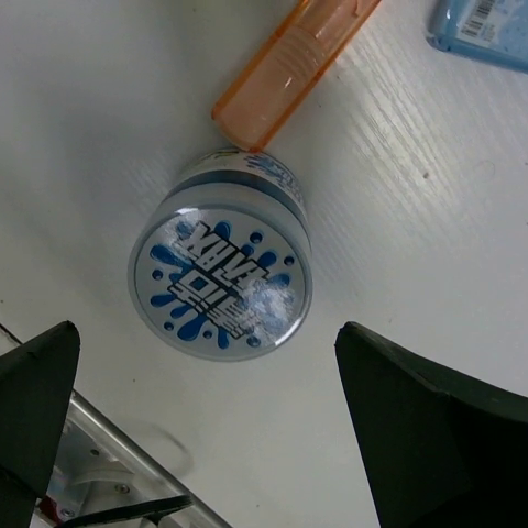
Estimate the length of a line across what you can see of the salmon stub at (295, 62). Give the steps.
True span ≈ 2.5 cm
Opposite edges: (267, 40), (318, 81)
Span in the image = √((318 − 267)² + (81 − 40)²) = 65 px
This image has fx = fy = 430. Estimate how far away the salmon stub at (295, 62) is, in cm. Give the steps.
Depth = focal length × true span ÷ span in the image = 430 × 2.5 ÷ 65 = 16.5 cm
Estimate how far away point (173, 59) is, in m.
0.177
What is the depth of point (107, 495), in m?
0.279
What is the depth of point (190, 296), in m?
0.150
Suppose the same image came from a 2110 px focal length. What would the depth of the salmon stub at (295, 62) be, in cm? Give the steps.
Depth = focal length × true span ÷ span in the image = 2110 × 2.5 ÷ 65 = 81.2 cm
